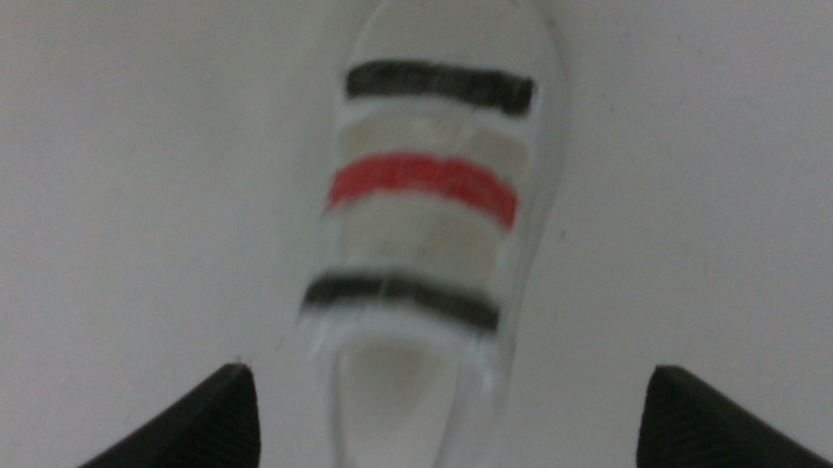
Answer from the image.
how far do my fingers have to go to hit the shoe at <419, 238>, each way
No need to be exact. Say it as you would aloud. zero centimetres to the left, three centimetres up and two centimetres forward
